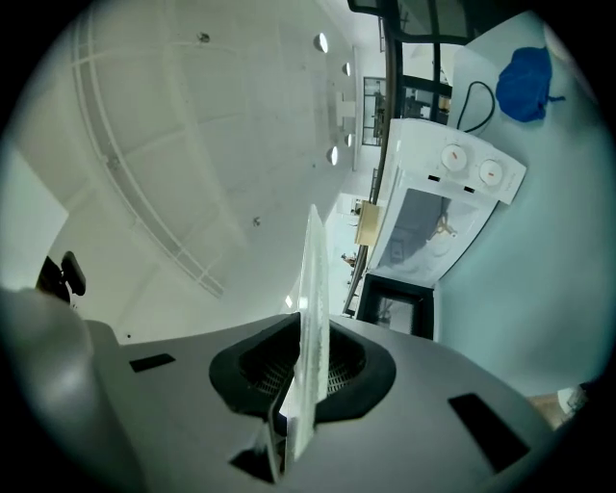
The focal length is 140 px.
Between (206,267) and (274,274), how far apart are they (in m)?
1.37

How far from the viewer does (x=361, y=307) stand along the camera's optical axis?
38.5 cm

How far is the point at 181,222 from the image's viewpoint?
173.2 cm

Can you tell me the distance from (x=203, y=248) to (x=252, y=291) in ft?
4.31

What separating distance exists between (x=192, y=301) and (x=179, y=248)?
3.329 ft

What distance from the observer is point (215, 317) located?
97.40 inches

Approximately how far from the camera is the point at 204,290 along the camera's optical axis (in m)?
2.29

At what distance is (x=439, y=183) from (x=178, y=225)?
261.7 cm

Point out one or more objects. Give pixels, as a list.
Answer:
- small drive hub (443,228)

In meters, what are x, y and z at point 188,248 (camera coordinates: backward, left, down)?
(-1.904, 1.894, 0.106)

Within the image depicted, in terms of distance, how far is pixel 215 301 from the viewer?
2536 mm

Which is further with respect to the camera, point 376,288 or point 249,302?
point 249,302

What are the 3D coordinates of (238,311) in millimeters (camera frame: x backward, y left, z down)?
(-2657, 1447, 1428)

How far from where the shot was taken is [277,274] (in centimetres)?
305.0

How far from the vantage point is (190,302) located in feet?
6.62

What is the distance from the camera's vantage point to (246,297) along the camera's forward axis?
279.8 cm
